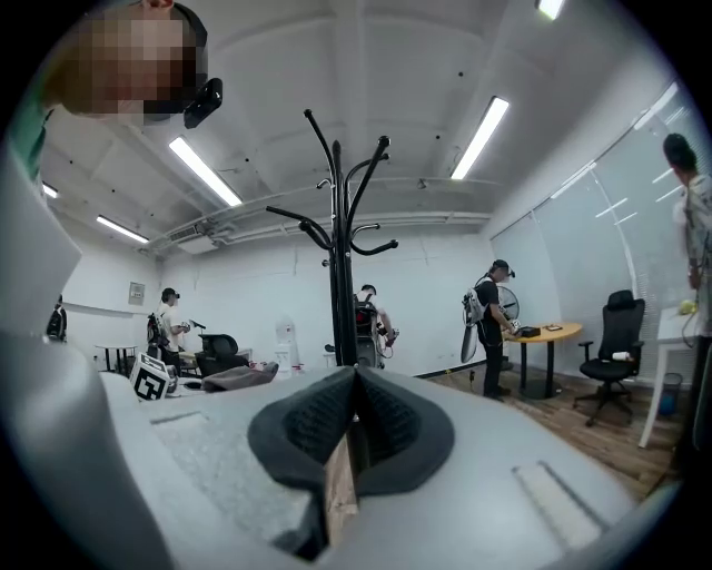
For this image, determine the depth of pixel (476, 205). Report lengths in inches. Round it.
113 in

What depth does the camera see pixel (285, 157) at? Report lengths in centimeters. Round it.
231 cm

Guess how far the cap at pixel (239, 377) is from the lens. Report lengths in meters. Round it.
0.27 m

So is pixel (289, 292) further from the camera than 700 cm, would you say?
nope

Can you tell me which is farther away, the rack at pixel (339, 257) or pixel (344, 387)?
the rack at pixel (339, 257)

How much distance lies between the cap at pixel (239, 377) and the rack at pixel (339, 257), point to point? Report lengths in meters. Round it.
0.33 m

